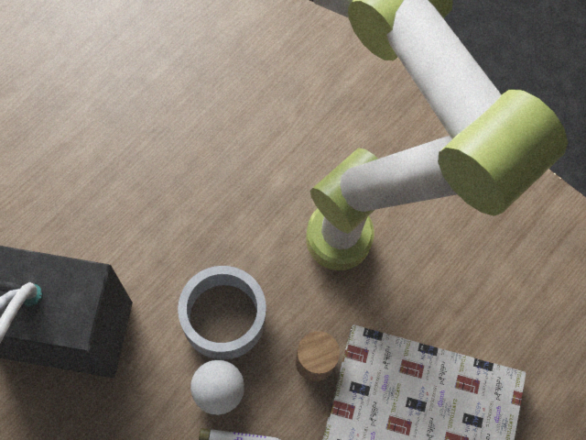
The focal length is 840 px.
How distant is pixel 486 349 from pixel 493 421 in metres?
0.087

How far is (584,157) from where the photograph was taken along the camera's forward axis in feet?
6.173

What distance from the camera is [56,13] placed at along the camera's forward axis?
106.6 cm

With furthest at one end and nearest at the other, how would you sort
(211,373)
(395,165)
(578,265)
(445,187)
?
(578,265)
(211,373)
(395,165)
(445,187)

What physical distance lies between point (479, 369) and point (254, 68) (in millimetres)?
456

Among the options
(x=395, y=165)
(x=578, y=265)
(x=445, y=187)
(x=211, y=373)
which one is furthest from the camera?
(x=578, y=265)

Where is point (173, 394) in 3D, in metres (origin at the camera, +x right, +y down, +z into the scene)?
(-0.130, 0.190, 0.915)

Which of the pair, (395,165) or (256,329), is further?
(256,329)

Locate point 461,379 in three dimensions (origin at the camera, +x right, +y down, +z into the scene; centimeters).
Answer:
(18.2, 17.2, 90.3)

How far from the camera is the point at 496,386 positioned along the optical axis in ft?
2.961

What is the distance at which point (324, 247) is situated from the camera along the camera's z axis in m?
0.941

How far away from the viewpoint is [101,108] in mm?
1025

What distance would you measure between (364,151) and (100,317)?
11.83 inches

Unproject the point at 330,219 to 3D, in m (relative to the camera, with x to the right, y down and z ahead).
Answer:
(0.037, 0.000, 0.844)

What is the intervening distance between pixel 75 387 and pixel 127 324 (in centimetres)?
8.7

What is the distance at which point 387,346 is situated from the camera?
91.2cm

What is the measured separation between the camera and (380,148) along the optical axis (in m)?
1.023

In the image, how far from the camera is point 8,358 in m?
0.910

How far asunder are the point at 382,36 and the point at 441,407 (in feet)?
1.379

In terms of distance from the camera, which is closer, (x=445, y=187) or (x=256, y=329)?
(x=445, y=187)

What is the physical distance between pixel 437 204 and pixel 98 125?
42.0 cm

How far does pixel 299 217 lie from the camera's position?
38.93 inches

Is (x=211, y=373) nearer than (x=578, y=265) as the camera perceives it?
Yes
